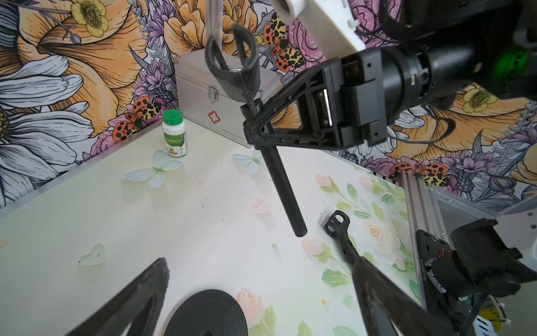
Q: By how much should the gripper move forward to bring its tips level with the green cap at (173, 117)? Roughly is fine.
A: 35 cm
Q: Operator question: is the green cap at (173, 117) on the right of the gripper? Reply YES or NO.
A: NO
